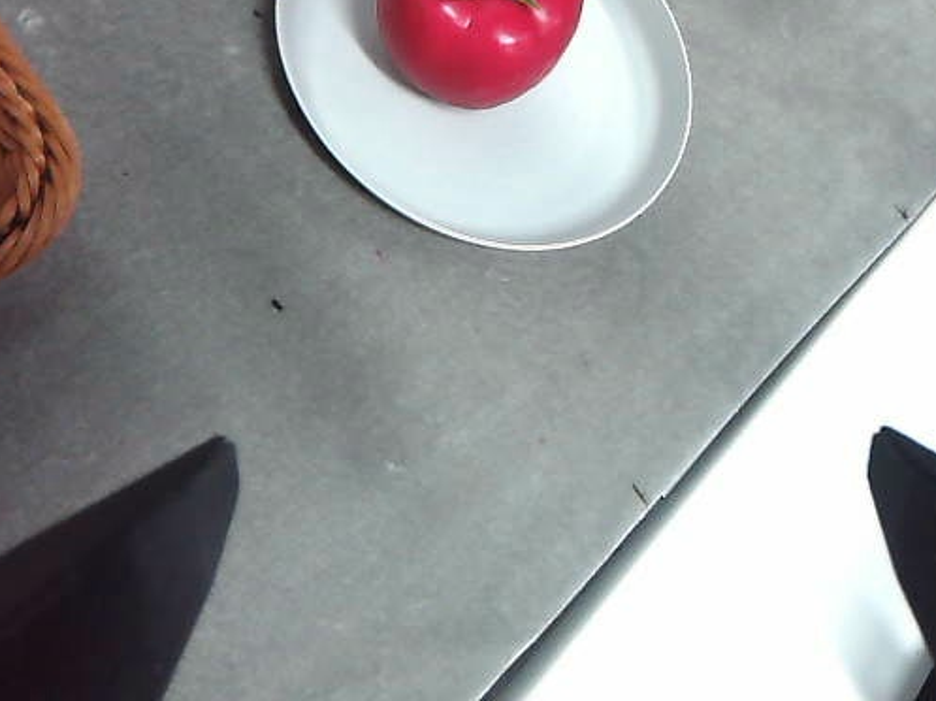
Question: Which way is the wicker basket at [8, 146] from the gripper, left or right? Answer in a sentence.
Answer: For alignment with the wicker basket, the direction of travel is left.

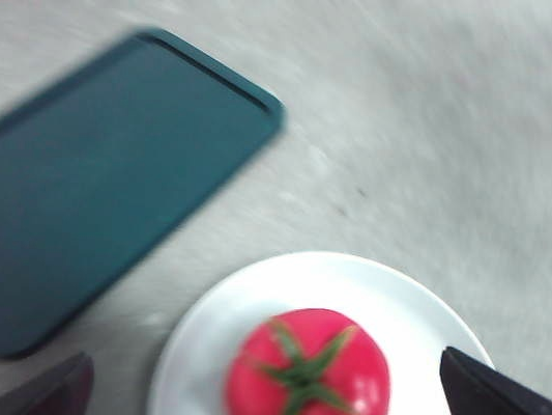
Question: Which way is the tomato from the gripper, left or right? Answer in a sentence.
Answer: For alignment with the tomato, the direction of travel is right.

